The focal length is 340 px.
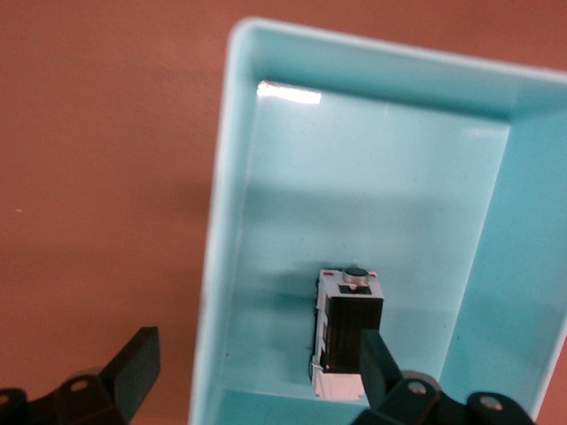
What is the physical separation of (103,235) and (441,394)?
0.972 ft

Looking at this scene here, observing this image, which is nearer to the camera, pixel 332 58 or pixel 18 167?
pixel 332 58

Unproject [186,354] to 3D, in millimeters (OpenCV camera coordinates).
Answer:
(-97, 138, 334)

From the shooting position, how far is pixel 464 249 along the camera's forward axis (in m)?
0.319

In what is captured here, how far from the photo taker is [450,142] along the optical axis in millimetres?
298

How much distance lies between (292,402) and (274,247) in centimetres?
16.2

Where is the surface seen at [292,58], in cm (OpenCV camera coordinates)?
(0.5, -10.1, 22.3)

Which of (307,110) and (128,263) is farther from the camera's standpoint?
(128,263)

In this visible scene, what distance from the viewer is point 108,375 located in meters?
0.114

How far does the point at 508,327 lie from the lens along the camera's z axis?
277 millimetres

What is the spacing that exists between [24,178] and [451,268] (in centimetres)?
39.3

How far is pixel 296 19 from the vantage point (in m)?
0.276

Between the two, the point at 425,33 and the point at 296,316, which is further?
the point at 296,316

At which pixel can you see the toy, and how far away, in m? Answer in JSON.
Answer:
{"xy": [346, 329], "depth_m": 0.274}

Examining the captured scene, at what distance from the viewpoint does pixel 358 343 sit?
277 millimetres

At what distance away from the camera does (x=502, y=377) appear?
0.276m

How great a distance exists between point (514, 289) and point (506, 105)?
0.482 feet

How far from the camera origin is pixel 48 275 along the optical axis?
313 mm
